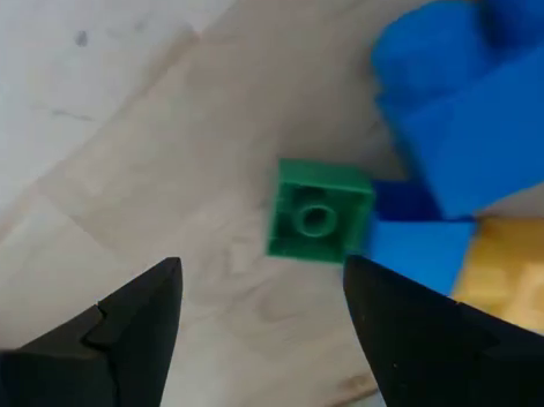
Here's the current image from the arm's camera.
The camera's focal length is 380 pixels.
Hand placement for shoving the yellow brick at 535,285 away from the gripper: right or left side of it, from the camera's view? -> left
One person says the small green brick at 318,211 is left of the yellow brick at 535,285 in the camera view; another says right. Which word did the mistaken person use: right or left? -> right
If detections are sorted by top-left-origin y in descending order, which comes first, the yellow brick at 535,285 or the small green brick at 318,211? -> the yellow brick
